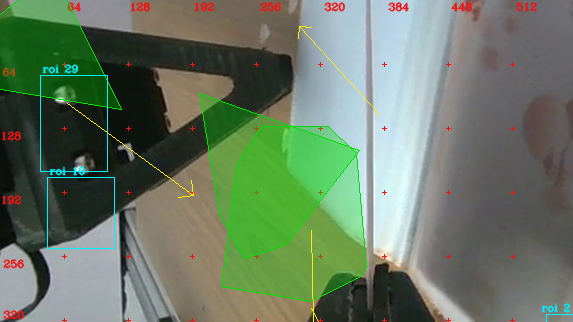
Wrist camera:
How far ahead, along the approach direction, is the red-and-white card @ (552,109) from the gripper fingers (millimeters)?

24 mm

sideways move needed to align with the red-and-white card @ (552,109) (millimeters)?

right: 34 mm

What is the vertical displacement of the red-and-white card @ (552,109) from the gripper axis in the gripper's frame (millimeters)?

up: 25 mm

